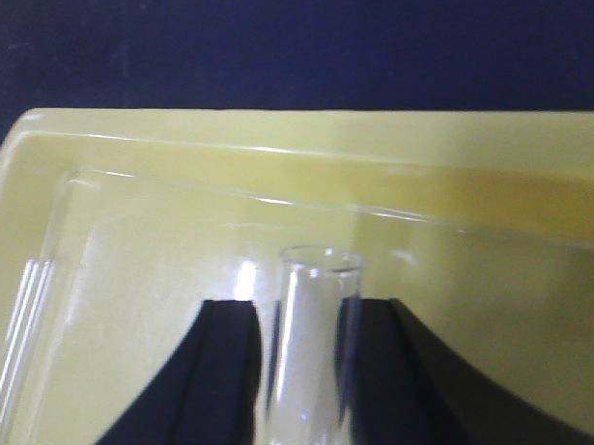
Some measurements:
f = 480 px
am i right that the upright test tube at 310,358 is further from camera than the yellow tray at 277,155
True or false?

false

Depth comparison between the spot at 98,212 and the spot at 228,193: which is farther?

the spot at 98,212

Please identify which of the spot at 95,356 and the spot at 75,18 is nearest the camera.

the spot at 95,356

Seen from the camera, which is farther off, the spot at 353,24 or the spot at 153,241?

the spot at 153,241

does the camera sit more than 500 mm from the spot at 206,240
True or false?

false

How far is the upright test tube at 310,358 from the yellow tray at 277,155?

roughly 59 mm

